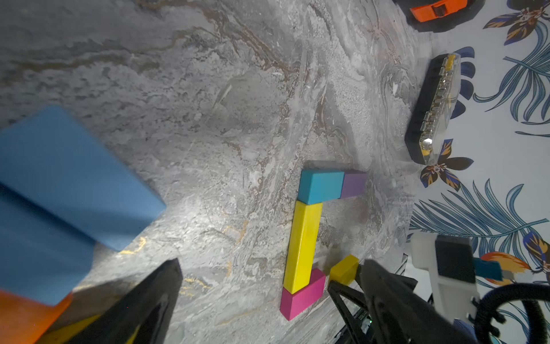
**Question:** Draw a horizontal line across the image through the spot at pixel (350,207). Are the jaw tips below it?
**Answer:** Yes.

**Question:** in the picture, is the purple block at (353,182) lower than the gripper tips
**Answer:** No.

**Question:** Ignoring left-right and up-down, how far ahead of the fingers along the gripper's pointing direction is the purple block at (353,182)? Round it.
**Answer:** 14 cm ahead.

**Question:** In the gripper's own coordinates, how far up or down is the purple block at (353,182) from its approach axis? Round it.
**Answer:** Move 4 cm down.

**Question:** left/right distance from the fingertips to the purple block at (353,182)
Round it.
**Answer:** 10 cm right, more or less.

